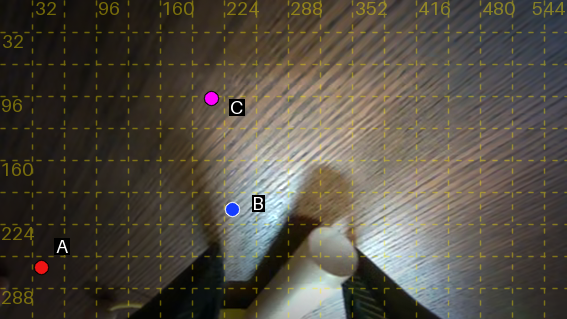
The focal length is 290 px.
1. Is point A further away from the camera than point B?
yes
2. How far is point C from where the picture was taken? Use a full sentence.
The estimated depth of point C from the camera is 6.4 cm.
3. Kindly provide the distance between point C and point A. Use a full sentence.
As the crow flies, point C to point A is 9.8 cm.
